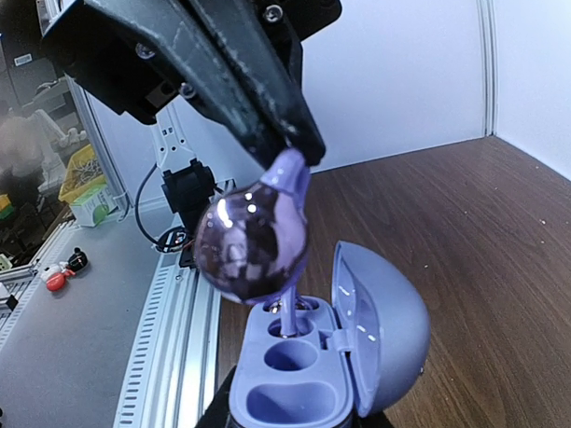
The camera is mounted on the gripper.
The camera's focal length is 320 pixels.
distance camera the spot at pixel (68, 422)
Close to 27.4 cm.
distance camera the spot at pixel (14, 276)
Close to 57.4 cm.
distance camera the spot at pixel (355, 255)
Close to 8.9 cm.
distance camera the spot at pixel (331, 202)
Close to 58.9 cm.
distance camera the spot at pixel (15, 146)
Close to 184.1 cm.
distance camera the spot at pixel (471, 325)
Close to 30.3 cm.
